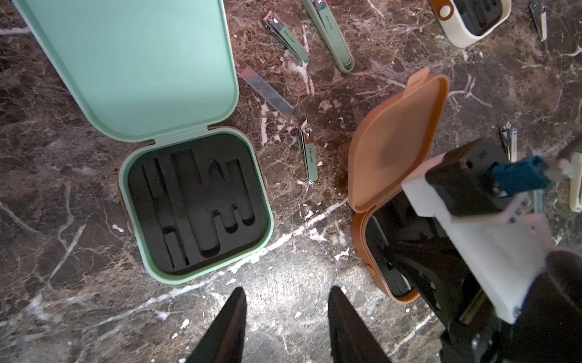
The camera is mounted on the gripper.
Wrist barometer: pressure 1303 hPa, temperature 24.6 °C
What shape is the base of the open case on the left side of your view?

It is a square with rounded corners.

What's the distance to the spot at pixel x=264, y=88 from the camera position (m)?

around 0.212 meters

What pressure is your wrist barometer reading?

The wrist barometer reads 1303 hPa.

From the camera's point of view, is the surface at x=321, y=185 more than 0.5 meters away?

no

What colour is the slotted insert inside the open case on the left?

Black or very dark grey.

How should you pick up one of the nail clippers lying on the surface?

Grip its sides gently, avoiding the cutting edges.

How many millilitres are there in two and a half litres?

2500 millilitres.

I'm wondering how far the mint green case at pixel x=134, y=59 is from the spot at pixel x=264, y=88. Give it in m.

around 0.108 meters

